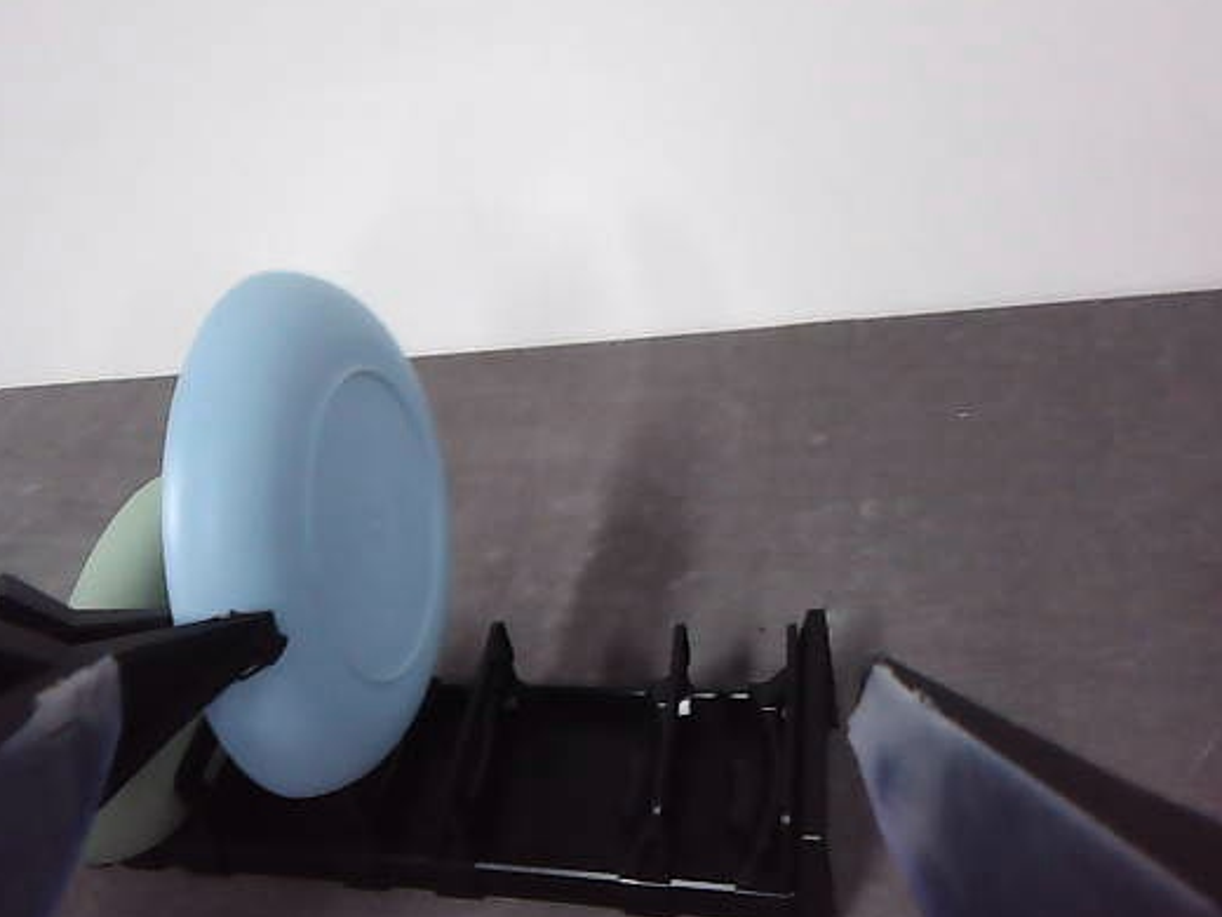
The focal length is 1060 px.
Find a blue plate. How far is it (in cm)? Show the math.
Position in the image: (313, 530)
Edges: (305, 276), (305, 795)
Span in pixels = 795 - 276 = 519 px
Actual span ~ 19.6 cm
Depth = focal length * actual span / span in pixels = 1060 * 19.6 / 519 = 40.0 cm
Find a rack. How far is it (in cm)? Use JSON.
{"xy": [663, 817], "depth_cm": 47.2}
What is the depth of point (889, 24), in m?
0.659
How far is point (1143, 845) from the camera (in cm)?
8.6
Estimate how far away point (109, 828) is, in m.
0.494
